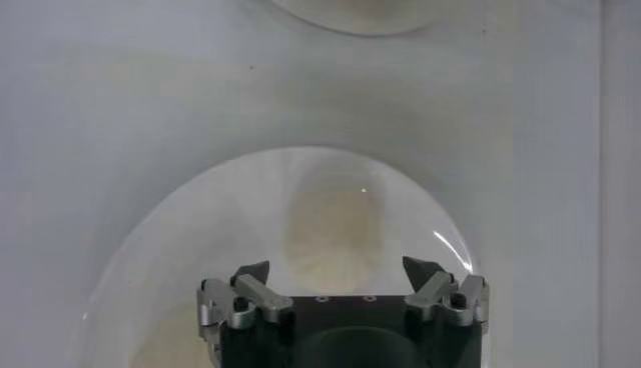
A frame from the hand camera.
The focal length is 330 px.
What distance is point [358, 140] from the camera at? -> around 28.9 centimetres
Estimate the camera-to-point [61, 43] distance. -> around 24.0 centimetres
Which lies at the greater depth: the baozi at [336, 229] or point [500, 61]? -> point [500, 61]
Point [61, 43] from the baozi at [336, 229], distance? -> around 24.8 centimetres
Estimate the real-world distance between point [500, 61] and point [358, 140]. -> around 17.4 centimetres
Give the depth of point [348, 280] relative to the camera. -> around 27.5 centimetres
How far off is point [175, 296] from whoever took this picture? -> around 24.4 centimetres
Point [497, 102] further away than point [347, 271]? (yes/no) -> yes
